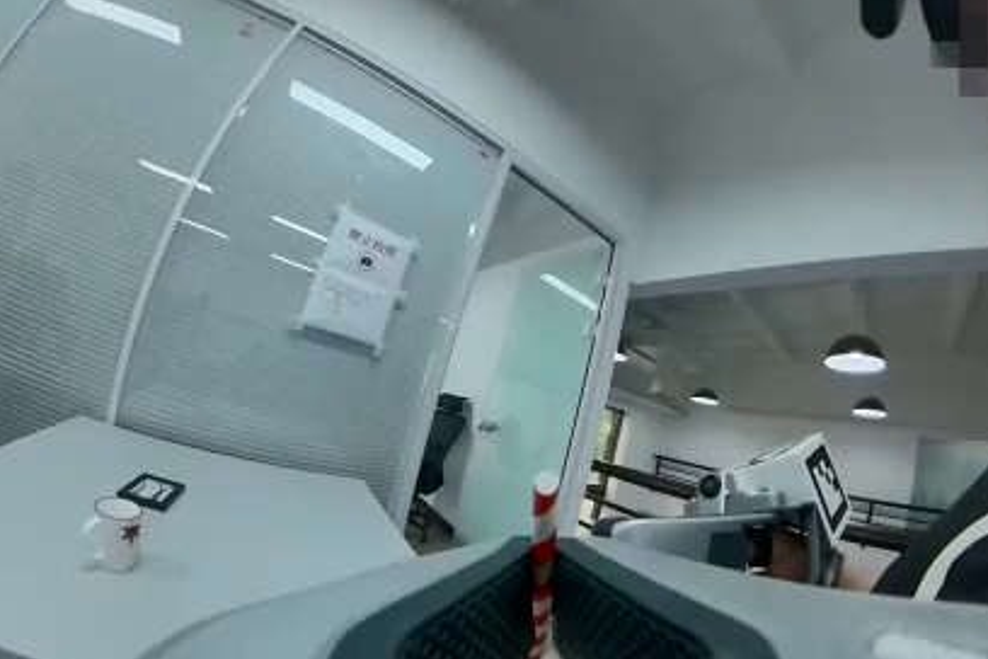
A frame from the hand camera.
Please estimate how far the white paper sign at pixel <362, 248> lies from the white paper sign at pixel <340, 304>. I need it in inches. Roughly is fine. 9
